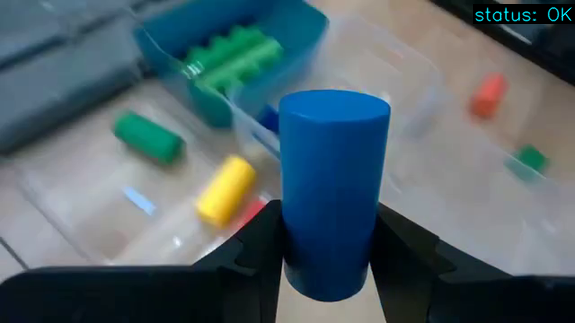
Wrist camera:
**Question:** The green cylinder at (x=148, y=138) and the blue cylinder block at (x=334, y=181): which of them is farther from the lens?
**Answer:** The green cylinder lies farther out.

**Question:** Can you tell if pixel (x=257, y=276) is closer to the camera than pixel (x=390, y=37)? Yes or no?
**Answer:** yes

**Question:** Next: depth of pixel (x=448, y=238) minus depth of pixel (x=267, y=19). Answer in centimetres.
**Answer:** Looks like -9cm.

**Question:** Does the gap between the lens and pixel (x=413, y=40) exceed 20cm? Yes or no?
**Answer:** yes

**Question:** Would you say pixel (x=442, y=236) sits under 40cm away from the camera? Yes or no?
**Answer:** yes

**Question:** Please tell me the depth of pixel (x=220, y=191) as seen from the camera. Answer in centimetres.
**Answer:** Close to 26cm.

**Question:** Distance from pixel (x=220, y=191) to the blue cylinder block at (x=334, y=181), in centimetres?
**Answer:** I'd say 20cm.

